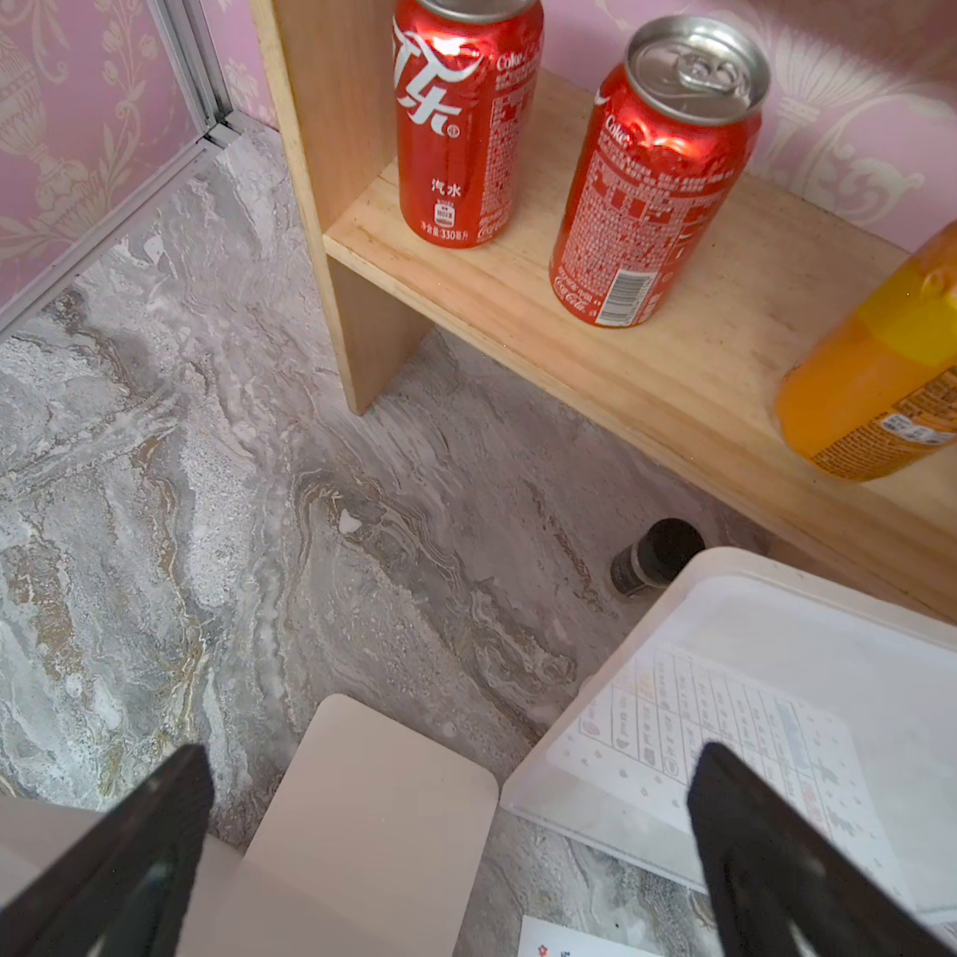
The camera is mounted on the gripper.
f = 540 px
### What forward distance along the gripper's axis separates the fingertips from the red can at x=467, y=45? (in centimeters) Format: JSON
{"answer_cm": 19.4}

